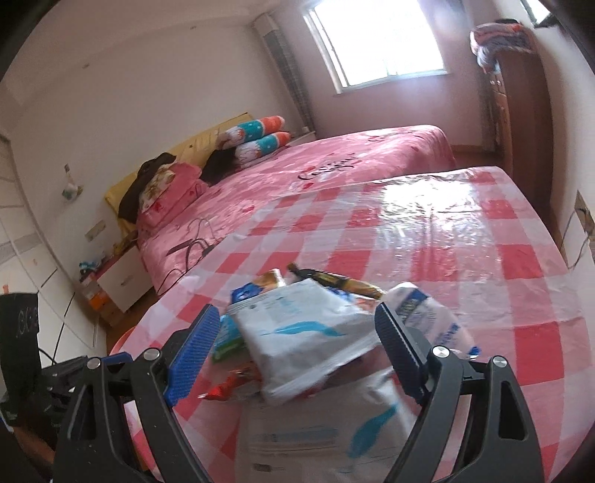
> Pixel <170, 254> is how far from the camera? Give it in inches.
About 36.1 in.
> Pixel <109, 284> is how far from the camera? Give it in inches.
About 56.5 in.
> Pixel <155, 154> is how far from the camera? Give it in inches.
About 74.0 in.
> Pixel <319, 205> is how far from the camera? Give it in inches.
About 18.7 in.
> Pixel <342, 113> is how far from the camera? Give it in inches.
About 99.7 in.
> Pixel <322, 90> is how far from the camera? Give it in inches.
About 97.2 in.
